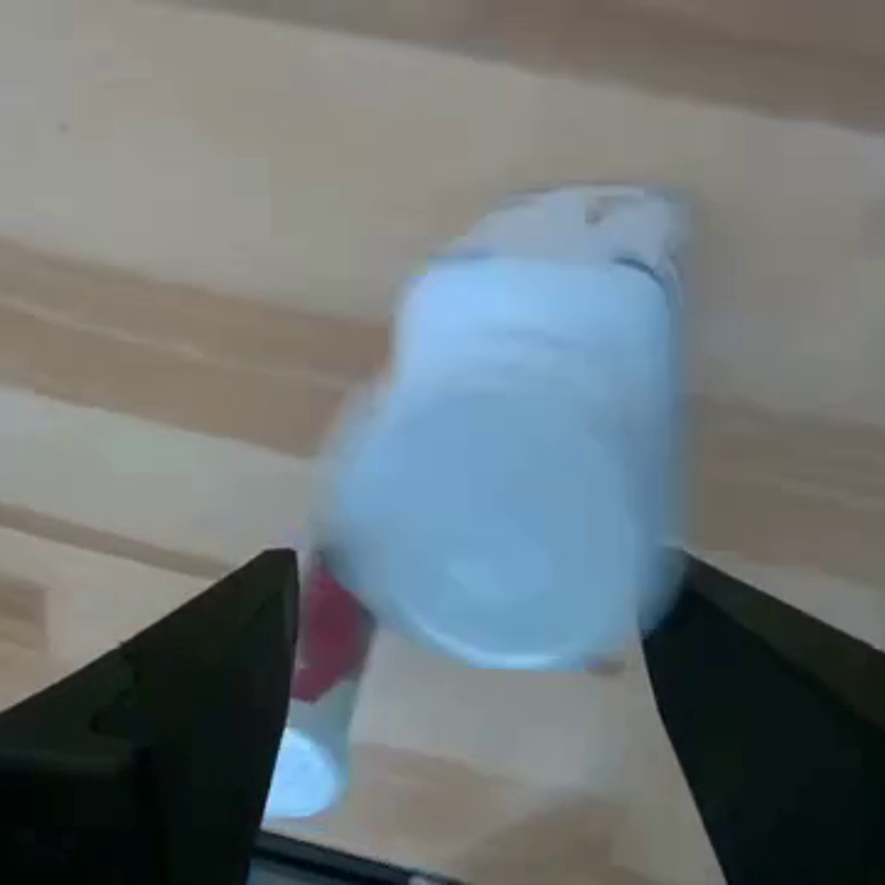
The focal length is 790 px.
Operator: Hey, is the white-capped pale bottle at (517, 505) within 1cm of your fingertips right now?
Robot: Nope
